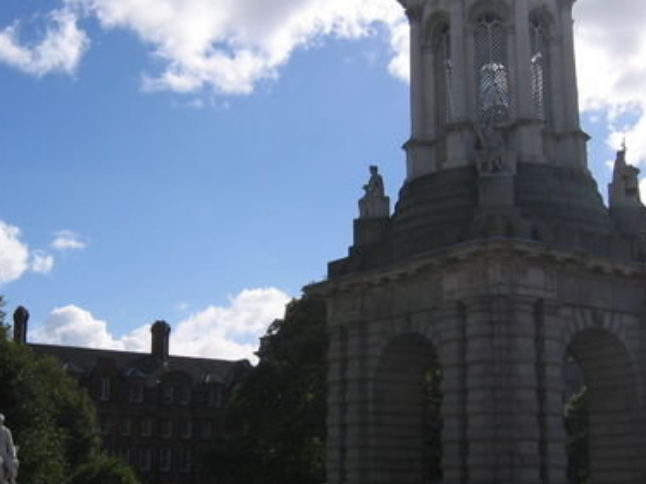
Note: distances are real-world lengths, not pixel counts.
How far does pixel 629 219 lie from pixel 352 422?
10.6 metres

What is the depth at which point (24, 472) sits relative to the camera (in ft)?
127

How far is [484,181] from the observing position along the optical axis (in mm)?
30241

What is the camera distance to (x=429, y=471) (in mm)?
56251

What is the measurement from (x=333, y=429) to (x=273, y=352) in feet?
83.6

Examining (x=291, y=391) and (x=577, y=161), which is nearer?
(x=577, y=161)

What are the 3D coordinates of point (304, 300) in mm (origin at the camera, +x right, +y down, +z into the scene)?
(-1014, 3120, 56654)

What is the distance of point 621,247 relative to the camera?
1261 inches

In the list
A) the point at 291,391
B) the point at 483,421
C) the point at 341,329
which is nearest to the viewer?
the point at 483,421

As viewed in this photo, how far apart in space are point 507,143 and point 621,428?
9.19m

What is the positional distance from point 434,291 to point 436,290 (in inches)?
3.5

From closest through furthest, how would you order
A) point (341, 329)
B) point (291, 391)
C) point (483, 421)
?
point (483, 421), point (341, 329), point (291, 391)

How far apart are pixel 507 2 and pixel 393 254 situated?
8.79 metres

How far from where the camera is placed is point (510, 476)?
27902 mm

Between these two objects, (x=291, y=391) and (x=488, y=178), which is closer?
(x=488, y=178)

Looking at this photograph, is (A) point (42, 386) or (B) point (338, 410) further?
(A) point (42, 386)

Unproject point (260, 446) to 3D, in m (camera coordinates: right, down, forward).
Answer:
(-3.32, 10.98, 56.77)

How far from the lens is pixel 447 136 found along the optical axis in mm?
33876

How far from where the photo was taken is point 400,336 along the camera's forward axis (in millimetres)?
32091

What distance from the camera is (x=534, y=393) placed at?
28715mm

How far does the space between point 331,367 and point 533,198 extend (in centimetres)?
814

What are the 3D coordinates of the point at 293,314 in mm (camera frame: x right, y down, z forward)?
(-1571, 3873, 56891)

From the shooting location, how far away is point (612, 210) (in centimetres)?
3392
